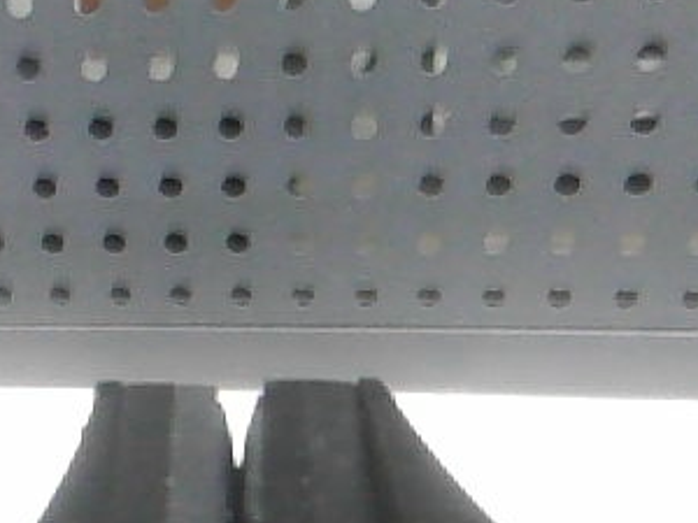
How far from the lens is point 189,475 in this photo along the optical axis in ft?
0.307

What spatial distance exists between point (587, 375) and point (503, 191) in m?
0.057

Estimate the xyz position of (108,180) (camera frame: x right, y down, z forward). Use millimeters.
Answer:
(-61, -20, 287)

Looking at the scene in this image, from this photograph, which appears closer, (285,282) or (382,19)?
(382,19)

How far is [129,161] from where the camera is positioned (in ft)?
0.917

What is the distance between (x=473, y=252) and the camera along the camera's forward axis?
0.951ft

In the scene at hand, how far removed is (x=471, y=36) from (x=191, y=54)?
2.54 inches

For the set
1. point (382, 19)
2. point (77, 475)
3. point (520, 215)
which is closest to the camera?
point (77, 475)

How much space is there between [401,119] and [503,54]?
0.091 feet

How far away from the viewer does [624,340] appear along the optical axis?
302mm

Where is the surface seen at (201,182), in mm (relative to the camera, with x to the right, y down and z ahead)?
(-36, -19, 282)

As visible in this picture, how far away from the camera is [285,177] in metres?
0.281

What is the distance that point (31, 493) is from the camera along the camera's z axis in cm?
31.5

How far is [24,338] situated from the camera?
0.305 metres

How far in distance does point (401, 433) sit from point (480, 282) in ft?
0.639

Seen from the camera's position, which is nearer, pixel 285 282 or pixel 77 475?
pixel 77 475

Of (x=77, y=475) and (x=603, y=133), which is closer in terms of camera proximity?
(x=77, y=475)

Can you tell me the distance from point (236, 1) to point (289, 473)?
0.182 metres

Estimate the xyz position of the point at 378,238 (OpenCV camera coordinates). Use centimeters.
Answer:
(0.7, -0.6, 28.9)

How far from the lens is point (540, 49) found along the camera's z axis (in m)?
0.263

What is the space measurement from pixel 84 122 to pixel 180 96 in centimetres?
2.5

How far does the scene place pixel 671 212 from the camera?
283mm

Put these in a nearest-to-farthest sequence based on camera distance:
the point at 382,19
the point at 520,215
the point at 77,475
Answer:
1. the point at 77,475
2. the point at 382,19
3. the point at 520,215
